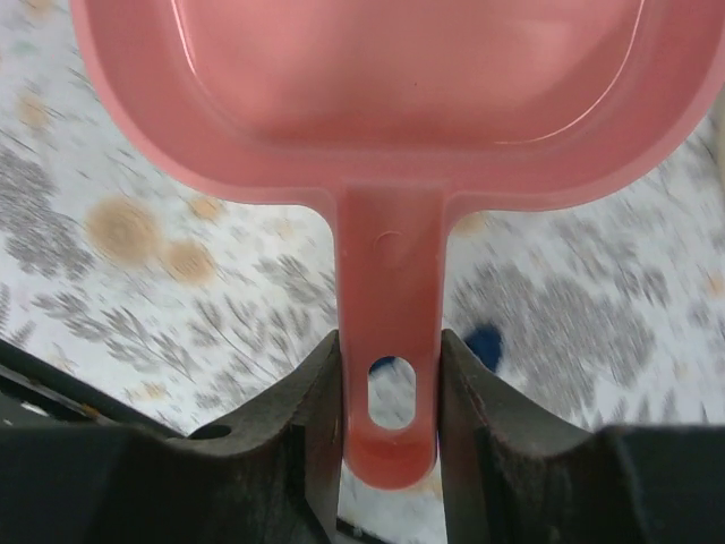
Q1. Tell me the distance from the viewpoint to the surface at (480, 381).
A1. Its depth is about 9.7 centimetres.

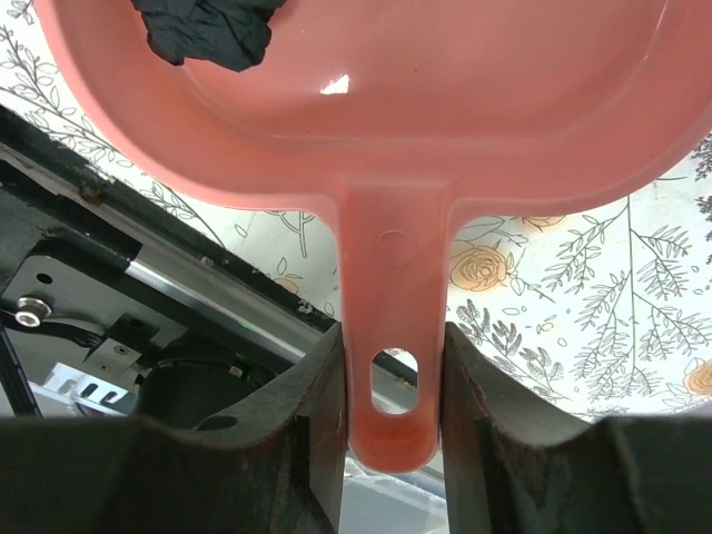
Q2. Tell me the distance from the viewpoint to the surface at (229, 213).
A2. Its depth is about 19.9 centimetres.

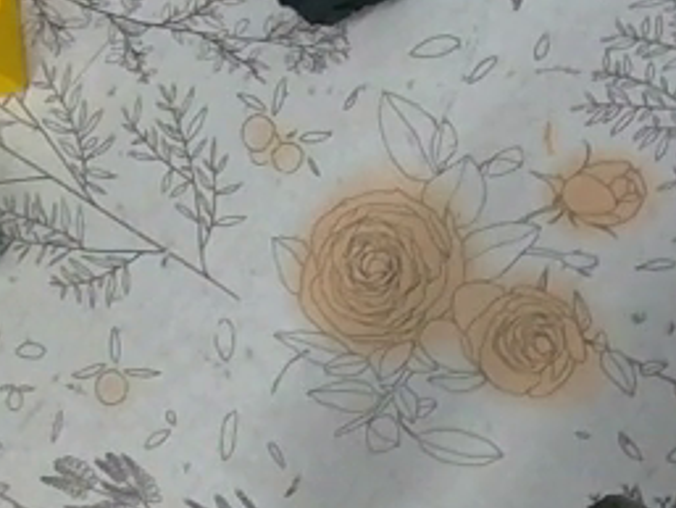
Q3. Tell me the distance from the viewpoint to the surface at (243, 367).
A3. Its depth is about 29.2 centimetres.

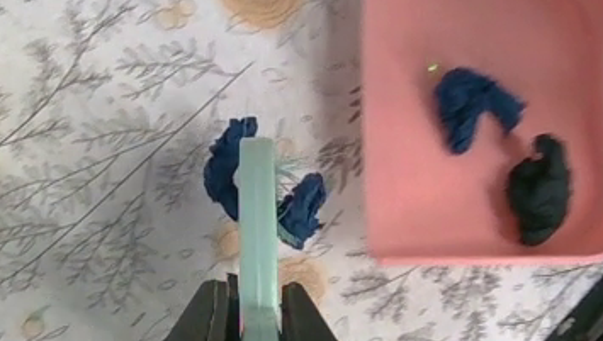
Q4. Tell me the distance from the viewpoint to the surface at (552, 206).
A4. Its depth is about 31.8 centimetres.

